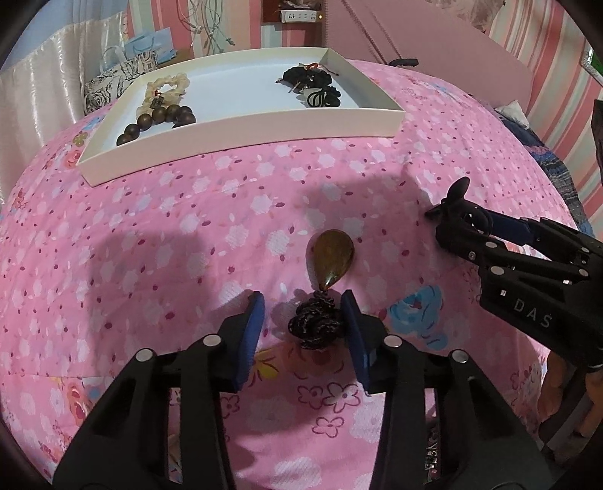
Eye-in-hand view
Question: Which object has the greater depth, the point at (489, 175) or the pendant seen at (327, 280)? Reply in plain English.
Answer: Between the point at (489, 175) and the pendant seen at (327, 280), the object deeper in the scene is the point at (489, 175).

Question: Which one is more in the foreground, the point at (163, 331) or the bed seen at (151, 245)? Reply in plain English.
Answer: Measured from the camera, the closer of the point at (163, 331) and the bed seen at (151, 245) is the point at (163, 331).

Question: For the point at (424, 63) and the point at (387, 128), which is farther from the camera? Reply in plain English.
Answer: Between the point at (424, 63) and the point at (387, 128), the greater distance from the camera belongs to the point at (424, 63).

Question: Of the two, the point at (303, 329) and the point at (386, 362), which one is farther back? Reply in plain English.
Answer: Comparing the point at (386, 362) and the point at (303, 329), the more distant object is the point at (303, 329).

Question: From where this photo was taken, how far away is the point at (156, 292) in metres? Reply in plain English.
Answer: The camera is separated from the point at (156, 292) by 0.123 meters.

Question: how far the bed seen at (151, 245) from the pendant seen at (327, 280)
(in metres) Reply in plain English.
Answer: The direct distance between the bed seen at (151, 245) and the pendant seen at (327, 280) works out to 0.121 meters.

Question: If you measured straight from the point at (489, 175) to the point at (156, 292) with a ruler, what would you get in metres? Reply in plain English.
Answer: Measured point to point, the point at (489, 175) and the point at (156, 292) are 0.348 meters apart.

